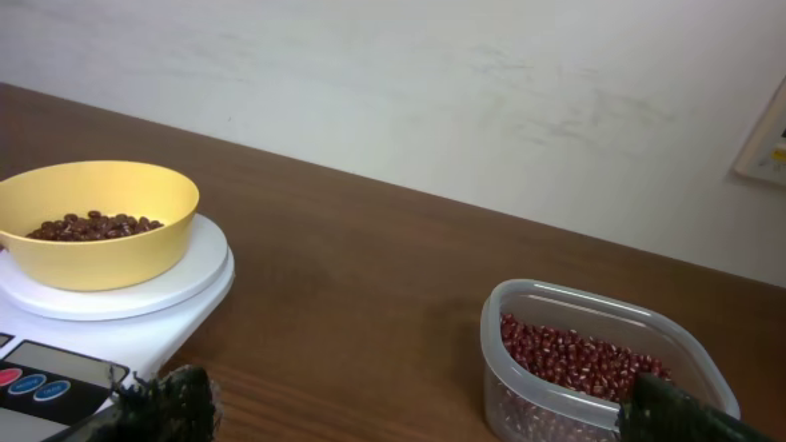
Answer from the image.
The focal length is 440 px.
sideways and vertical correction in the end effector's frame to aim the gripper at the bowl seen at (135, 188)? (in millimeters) left by 231 / down by 39
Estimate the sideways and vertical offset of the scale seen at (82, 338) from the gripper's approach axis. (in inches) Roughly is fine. left by 8 / down by 4
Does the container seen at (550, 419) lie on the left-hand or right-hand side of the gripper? right
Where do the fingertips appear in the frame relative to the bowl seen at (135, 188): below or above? below
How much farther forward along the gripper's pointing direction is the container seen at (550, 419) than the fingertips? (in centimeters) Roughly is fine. 12
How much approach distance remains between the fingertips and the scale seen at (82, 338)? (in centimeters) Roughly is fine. 14
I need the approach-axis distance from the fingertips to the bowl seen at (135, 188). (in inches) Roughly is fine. 10
